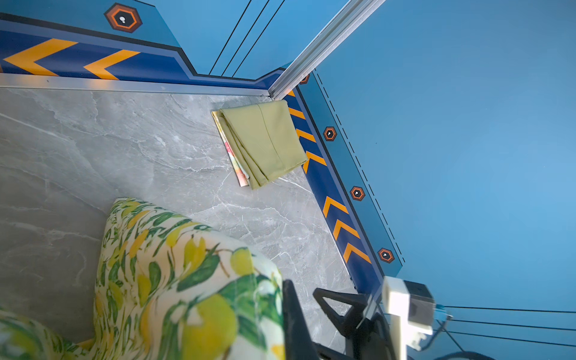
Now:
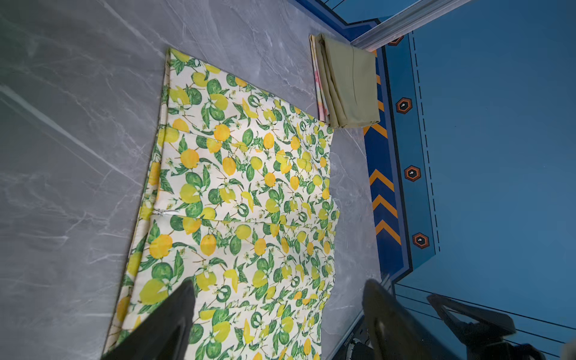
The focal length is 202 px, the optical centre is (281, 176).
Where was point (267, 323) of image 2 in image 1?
out of view
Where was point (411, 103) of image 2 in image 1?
[334, 130]
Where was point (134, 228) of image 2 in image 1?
out of view
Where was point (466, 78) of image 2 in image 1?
[370, 100]
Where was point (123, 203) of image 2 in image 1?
out of view
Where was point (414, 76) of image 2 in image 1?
[329, 106]
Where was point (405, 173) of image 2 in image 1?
[351, 194]
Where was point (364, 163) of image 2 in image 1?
[309, 198]
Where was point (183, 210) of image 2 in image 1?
out of view
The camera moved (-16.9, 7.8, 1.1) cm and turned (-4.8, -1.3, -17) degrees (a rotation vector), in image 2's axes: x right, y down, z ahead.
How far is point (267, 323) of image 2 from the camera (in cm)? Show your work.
In image 1: out of view, so can't triangulate
Estimated depth ≈ 30.3 cm
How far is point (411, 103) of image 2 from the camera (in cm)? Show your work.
In image 1: (334, 130)
Lens distortion: small
With the camera's turn undone = (334, 130) rotated by (4.8, 1.3, 17) degrees = (354, 131)
Parallax in x = 354 - 411 = -57 px
Pixels from centre = 354 - 281 = 73 px
Depth = (focal length × move right - pixels from centre × move ahead) / parallax = (202 × (-16.9) - 73 × 1.1) / (-57) = (-3413.8 - 80.3) / (-57) = -3494.1 / (-57) = 61.3 cm
